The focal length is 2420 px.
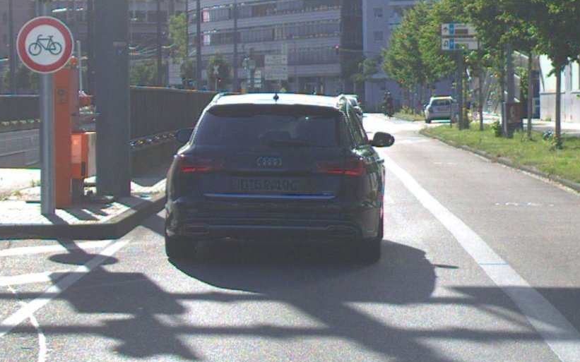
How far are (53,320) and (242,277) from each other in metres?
3.49

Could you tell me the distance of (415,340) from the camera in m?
14.4

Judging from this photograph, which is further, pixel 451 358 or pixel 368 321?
pixel 368 321

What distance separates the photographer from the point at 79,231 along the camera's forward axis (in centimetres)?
2365

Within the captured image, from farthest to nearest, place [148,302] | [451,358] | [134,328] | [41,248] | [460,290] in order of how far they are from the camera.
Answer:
1. [41,248]
2. [460,290]
3. [148,302]
4. [134,328]
5. [451,358]

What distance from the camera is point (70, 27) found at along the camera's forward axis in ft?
84.3

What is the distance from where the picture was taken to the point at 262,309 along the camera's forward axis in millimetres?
16244

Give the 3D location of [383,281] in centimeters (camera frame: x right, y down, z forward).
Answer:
(72, 77, 1859)

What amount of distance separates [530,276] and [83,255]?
4.08 metres

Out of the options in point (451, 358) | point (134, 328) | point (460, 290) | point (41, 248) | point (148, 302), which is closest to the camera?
point (451, 358)

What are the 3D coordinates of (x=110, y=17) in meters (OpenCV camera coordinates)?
(-1.93, -1.75, 26.04)

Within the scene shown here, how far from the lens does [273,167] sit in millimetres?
19423

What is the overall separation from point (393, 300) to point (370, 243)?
11.1 feet

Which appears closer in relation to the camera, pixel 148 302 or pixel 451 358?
pixel 451 358

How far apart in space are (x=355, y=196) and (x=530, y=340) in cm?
508

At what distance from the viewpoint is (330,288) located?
17887mm

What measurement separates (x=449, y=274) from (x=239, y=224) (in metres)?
1.73

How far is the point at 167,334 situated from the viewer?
48.0 ft

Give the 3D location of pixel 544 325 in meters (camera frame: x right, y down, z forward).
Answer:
(1.62, 0.92, 15.42)

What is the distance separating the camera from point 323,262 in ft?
67.2

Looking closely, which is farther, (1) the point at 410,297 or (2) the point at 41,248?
(2) the point at 41,248

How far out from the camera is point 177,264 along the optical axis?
2017 centimetres

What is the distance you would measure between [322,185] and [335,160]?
229mm
